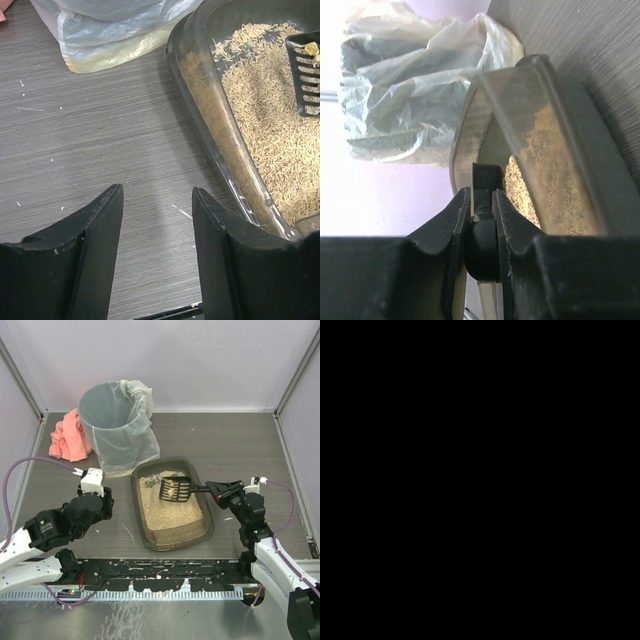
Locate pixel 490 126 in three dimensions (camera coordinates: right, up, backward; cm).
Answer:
(1.6, 4.9, -38.1)

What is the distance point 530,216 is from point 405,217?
0.597m

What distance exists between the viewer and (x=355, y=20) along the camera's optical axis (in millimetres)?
392

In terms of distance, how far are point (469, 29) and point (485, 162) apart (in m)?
0.233

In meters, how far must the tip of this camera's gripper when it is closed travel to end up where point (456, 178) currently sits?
0.242

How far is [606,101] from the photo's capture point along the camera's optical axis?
9.59 inches

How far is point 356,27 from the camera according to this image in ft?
1.287

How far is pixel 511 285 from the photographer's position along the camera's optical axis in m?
0.055

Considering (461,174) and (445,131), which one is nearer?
(461,174)

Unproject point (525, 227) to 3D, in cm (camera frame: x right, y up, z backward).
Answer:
(1.6, -2.3, -8.8)

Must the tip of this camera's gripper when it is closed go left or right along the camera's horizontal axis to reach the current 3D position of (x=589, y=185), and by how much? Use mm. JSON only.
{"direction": "right", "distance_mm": 72}

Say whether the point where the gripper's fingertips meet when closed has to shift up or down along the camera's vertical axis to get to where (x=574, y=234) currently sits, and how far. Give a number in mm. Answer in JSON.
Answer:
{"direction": "down", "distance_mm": 29}

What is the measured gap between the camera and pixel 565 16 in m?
0.307

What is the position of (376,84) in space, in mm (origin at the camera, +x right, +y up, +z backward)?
(-146, 105, -371)

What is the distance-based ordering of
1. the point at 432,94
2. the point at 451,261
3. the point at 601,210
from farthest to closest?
the point at 432,94 > the point at 601,210 > the point at 451,261

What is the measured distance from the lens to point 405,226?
0.856 m

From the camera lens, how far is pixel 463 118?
327 mm

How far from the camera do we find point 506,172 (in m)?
0.420

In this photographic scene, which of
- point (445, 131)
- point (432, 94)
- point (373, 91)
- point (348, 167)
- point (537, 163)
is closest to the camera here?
point (537, 163)

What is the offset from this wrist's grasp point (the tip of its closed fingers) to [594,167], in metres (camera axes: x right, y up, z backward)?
(0.076, 0.014, -0.026)

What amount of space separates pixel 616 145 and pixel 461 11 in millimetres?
561

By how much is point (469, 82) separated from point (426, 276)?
37.6 centimetres

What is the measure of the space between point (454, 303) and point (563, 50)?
12.37 inches

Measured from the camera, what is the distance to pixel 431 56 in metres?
0.415

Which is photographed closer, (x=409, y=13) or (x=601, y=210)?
(x=601, y=210)

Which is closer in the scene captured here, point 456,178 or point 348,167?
point 456,178

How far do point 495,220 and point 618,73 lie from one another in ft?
0.657
